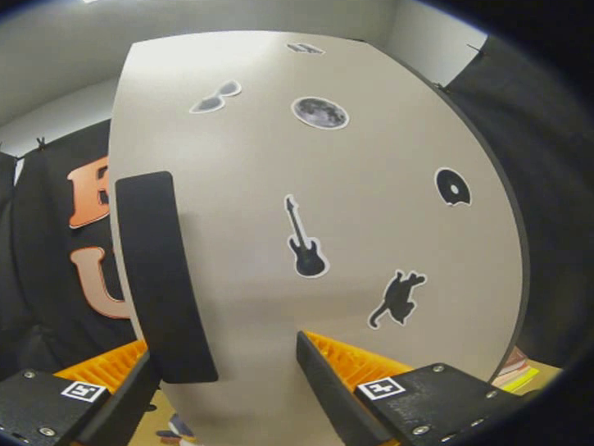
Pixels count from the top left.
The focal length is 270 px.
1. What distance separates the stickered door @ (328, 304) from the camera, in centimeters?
16.4 centimeters
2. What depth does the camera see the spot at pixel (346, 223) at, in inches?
7.3 inches
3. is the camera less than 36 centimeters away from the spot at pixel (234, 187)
yes
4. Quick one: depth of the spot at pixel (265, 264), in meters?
0.161 meters
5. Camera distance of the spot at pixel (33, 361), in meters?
0.253 meters
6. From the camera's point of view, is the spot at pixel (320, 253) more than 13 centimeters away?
yes
